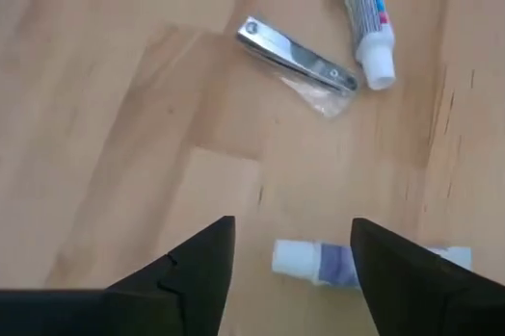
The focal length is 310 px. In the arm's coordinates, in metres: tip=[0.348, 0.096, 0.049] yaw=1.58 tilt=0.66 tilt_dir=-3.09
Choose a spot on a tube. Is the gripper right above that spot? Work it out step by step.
Tube: at (335, 264)
Where the gripper would land: (295, 239)
Error right in the image ~ 0.018 m
Error up in the image ~ -0.011 m
Image right, in the arm's axes = (cos(yaw), sin(yaw)) = (cos(1.58), sin(1.58)) = (-0.009, 1.000)
Image up, in the arm's axes = (-sin(yaw), cos(yaw)) = (-1.000, -0.009)
Move = error right * image right + error up * image up = 0.018 * (-0.009, 1.000) + (-0.011) * (-1.000, -0.009) = (0.011, 0.018) m
Goal = tip + move = (0.348, 0.096) + (0.011, 0.018) = (0.359, 0.114) m
Distance to move = sqrt(0.011**2 + 0.018**2) = 0.021 m
Lined up (within 0.02 m)? 0.021 >= 0.02, so no
